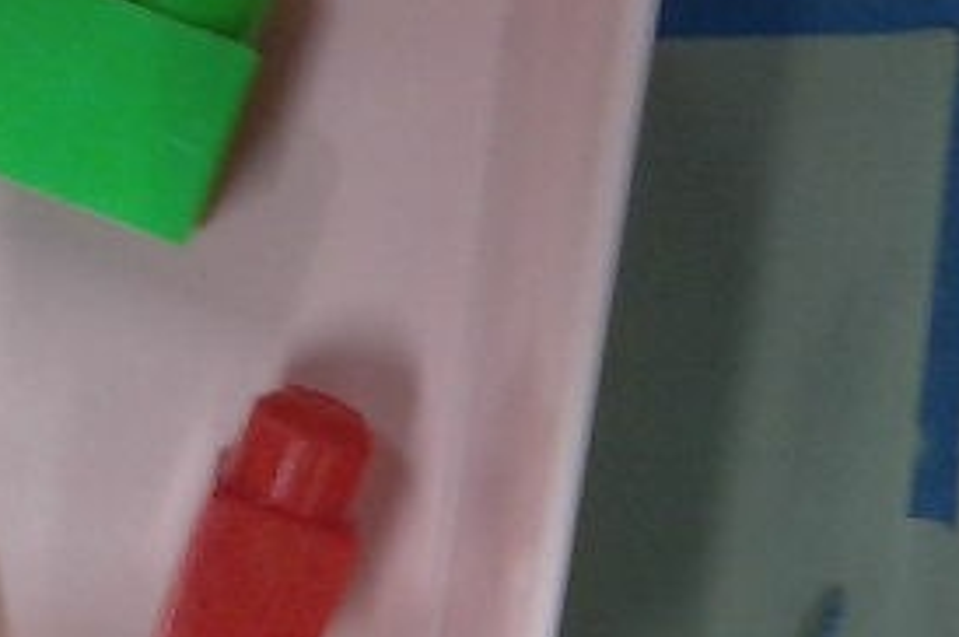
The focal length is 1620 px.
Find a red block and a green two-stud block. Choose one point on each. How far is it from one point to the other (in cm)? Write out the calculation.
Red block: at (267, 572), depth ≈ 31.2 cm
Green two-stud block: at (40, 75), depth ≈ 29.1 cm
Offset in the image plane ≈ 10.0 cm
Depth offset = 31.2 - 29.1 = 2.1 cm
Total distance = √(offset in the image plane² + depth offset²) = √(10.0² + 2.1²) = 10.2 cm
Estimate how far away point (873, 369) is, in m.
0.33
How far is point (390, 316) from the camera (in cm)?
32.8
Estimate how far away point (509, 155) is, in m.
0.30
